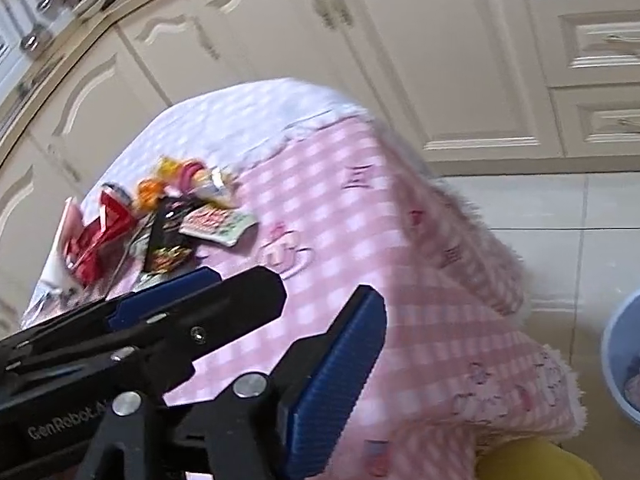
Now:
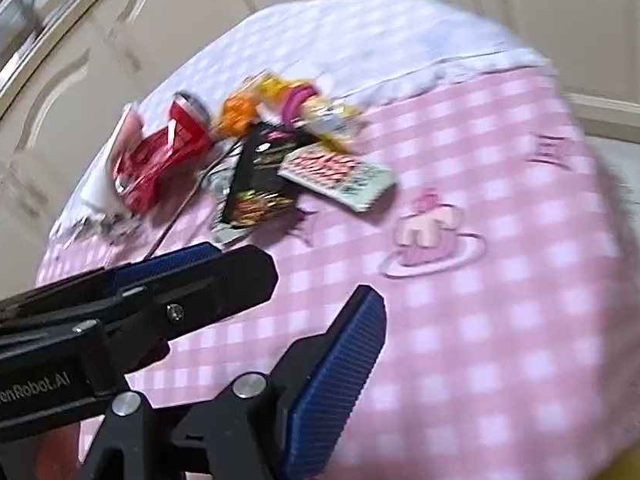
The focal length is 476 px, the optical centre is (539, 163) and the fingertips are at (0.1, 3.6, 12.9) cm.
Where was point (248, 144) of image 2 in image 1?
[158, 214]
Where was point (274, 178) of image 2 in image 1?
[177, 236]
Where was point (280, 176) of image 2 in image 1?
[181, 233]
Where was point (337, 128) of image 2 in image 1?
[216, 190]
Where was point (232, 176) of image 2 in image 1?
[148, 240]
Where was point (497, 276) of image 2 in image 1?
[321, 274]
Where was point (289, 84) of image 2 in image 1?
[182, 164]
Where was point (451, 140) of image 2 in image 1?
[294, 184]
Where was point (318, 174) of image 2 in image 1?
[204, 226]
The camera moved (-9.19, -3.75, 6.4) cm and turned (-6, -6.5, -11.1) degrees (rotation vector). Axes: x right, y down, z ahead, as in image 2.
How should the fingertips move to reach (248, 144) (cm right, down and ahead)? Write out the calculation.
Same point in image 1: (158, 214)
Lens distortion: too large to triangulate
Depth by eye ≈ 27.8 cm
Right of the camera ≈ -19.7 cm
Down from the camera ≈ -1.3 cm
From the fingertips = (right, down, depth) - fingertips = (-19.7, -1.3, 27.8) - (0.1, 3.6, 12.9) = (-19.8, -4.9, 14.9) cm
Between the fingers? no
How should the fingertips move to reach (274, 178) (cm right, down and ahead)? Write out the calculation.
Same point in image 1: (177, 236)
Lens distortion: large, but it mostly cancels out here
With the camera's turn undone = (177, 236) rotated by (6, 6.5, 11.1) degrees = (255, 122)
Parallax in y = 122 - 178 = -56 px
Pixels from centre = 122 - 163 = -41 px
Depth = (focal length × move down - pixels from centre × move ahead) / parallax = (476 × (-3.75) - (-41) × 6.4) / (-56) = (-1785 - (-262.4)) / (-56) = -1522.6 / (-56) = 27.2 cm
Right of the camera ≈ -17.1 cm
Down from the camera ≈ 1.0 cm
From the fingertips = (right, down, depth) - fingertips = (-17.1, 1.0, 27.2) - (0.1, 3.6, 12.9) = (-17.2, -2.6, 14.3) cm
Between the fingers? no
